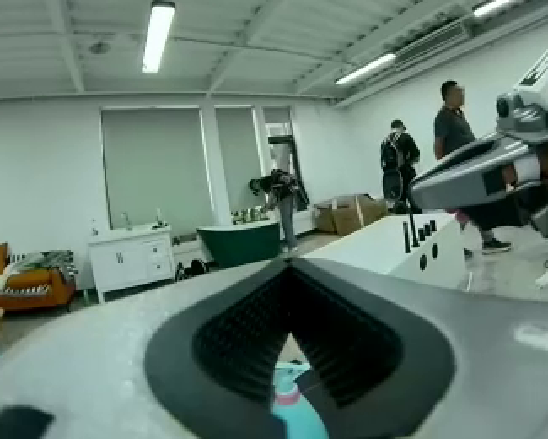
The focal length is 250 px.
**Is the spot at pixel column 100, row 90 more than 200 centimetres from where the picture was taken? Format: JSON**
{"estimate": true}

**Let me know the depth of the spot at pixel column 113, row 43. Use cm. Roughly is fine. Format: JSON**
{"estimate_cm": 182}

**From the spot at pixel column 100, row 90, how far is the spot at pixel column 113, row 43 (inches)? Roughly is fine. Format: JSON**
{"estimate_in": 51}

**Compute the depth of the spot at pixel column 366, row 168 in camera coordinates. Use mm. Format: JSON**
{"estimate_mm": 5105}

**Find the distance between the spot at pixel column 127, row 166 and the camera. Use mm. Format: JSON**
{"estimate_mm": 3386}

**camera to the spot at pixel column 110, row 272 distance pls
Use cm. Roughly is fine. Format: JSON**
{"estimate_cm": 285}

